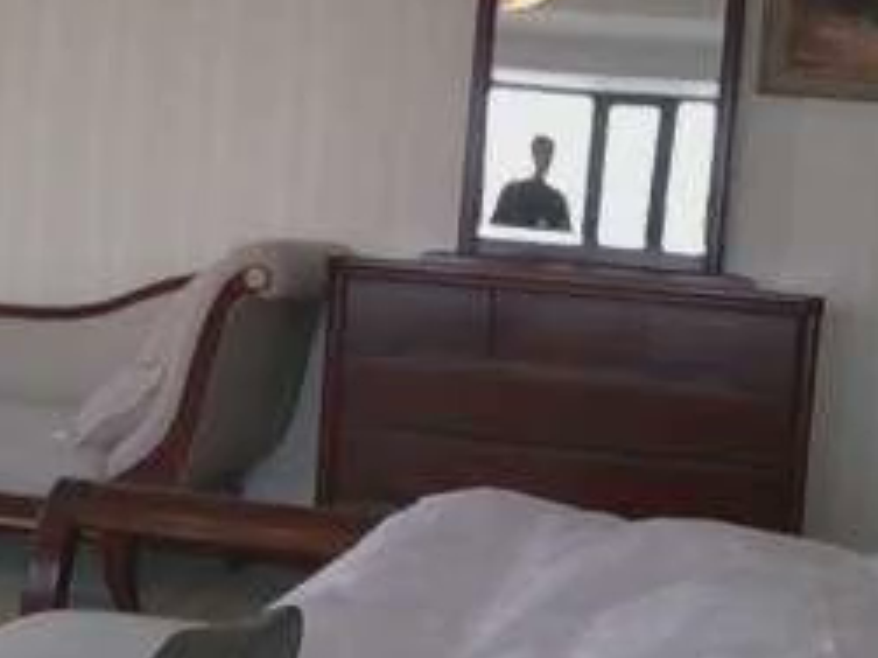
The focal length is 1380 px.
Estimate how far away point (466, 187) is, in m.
3.61
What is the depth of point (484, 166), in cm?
361.1
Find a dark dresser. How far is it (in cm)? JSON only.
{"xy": [610, 390], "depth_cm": 316.4}
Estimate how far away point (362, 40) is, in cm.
367.5
